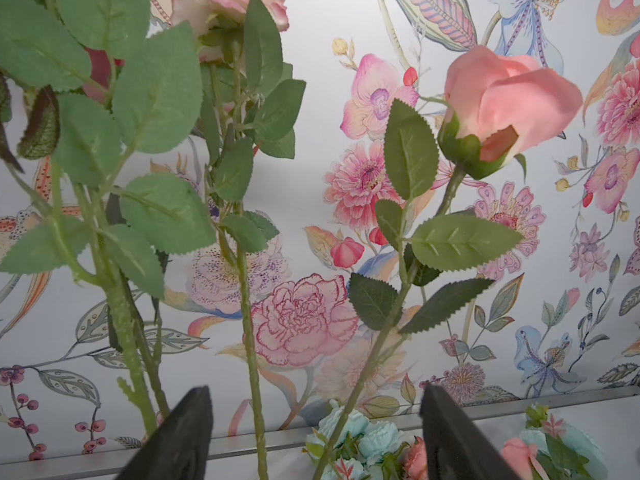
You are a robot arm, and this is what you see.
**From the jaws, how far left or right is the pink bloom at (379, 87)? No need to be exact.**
Right 7 centimetres

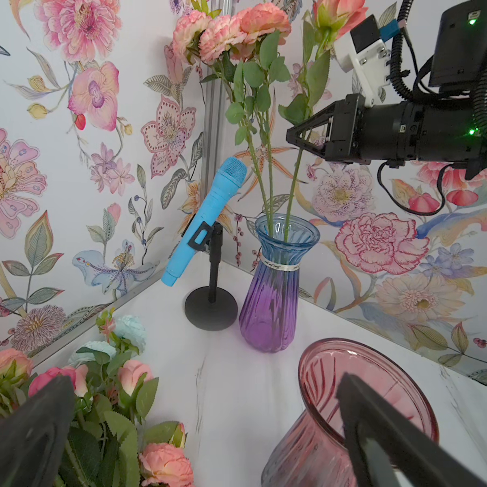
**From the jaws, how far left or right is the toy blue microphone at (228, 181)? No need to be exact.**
Right 3 centimetres

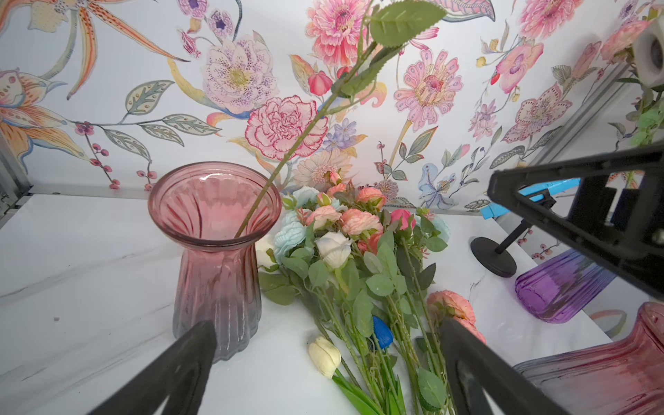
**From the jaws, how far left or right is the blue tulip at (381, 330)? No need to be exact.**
Right 8 centimetres

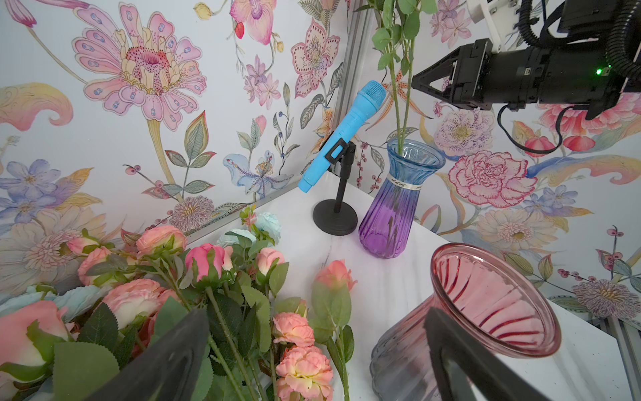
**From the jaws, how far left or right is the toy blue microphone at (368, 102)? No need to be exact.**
Right 9 centimetres

